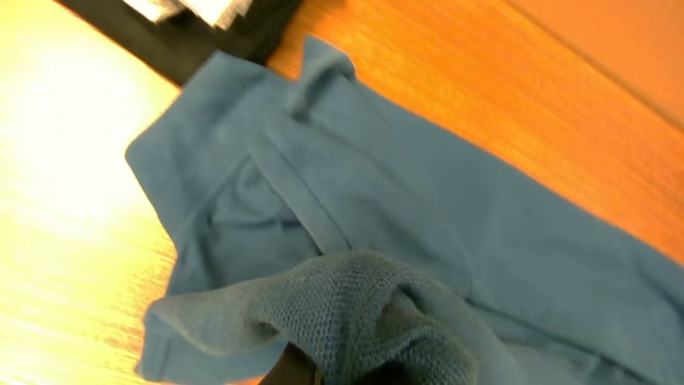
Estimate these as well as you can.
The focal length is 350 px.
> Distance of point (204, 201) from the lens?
Around 25.6 cm.
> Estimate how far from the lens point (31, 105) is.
Around 24.3 cm.
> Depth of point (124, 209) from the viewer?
Around 24.9 cm.
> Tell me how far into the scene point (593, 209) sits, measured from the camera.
Around 38.7 cm.
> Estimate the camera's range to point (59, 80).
Around 25.1 cm.
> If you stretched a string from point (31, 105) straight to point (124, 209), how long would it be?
Around 9.7 cm.
